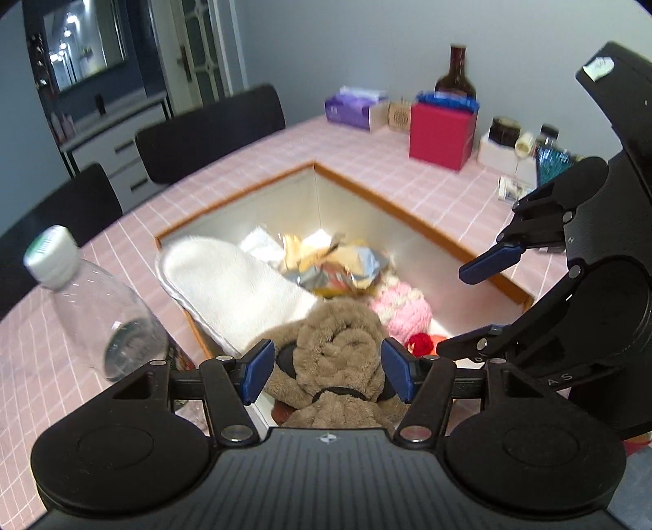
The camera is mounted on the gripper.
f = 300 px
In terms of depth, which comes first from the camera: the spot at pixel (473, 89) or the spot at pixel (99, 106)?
The spot at pixel (473, 89).
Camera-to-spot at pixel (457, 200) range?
490 millimetres.
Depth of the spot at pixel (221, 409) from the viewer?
71 millimetres.
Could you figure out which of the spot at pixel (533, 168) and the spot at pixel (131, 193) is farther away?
The spot at pixel (131, 193).
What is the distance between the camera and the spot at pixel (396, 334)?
290 millimetres.
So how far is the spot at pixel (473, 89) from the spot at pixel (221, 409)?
723 millimetres.
